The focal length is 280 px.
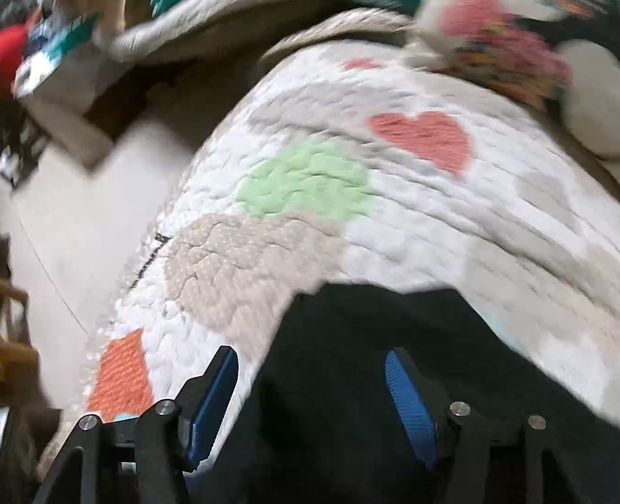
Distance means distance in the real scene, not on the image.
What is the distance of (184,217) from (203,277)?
5.6 centimetres

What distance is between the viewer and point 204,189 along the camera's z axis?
0.685 feet

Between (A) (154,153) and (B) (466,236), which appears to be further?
(A) (154,153)

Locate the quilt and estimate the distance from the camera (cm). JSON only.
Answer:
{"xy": [407, 199], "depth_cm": 18.3}

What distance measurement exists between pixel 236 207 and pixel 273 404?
13.3 centimetres

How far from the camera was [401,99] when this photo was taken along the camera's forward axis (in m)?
0.219

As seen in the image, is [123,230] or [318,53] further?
[123,230]

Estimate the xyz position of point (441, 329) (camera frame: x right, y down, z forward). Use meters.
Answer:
(0.077, 0.044, 0.148)

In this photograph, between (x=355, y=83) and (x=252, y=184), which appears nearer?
(x=252, y=184)

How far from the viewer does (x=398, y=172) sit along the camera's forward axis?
0.190 metres

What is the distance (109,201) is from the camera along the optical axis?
705 mm

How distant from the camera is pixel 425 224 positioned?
177 mm

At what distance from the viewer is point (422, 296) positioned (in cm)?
15.9

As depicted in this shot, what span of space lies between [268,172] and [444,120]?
15.6 cm

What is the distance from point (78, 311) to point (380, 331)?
814 millimetres

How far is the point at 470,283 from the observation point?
160 millimetres

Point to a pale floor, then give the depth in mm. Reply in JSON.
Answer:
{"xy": [75, 217], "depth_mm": 711}

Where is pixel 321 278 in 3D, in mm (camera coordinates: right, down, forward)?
(7, 16, 171)

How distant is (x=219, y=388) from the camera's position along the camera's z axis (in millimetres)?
86
